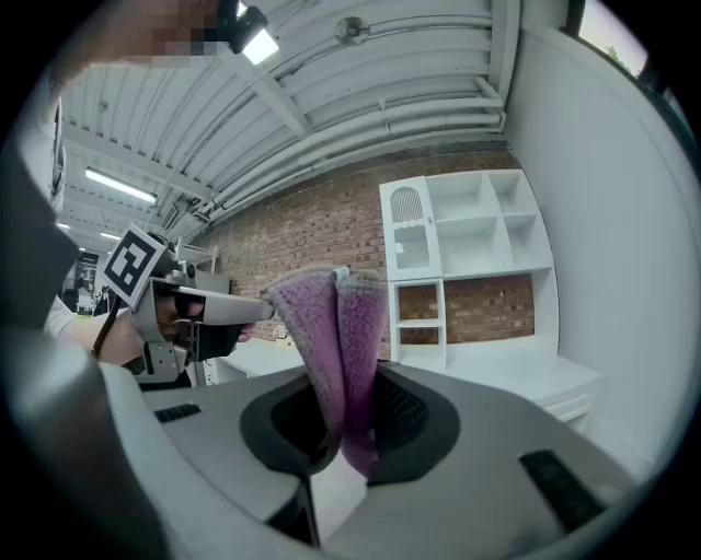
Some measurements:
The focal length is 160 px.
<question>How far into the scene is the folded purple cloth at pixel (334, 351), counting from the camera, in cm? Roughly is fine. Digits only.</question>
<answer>8</answer>
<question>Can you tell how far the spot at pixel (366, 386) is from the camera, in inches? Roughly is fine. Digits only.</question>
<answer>3</answer>
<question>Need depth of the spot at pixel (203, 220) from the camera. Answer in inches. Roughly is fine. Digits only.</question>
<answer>87</answer>
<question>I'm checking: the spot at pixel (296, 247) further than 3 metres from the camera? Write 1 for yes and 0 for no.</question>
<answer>0</answer>
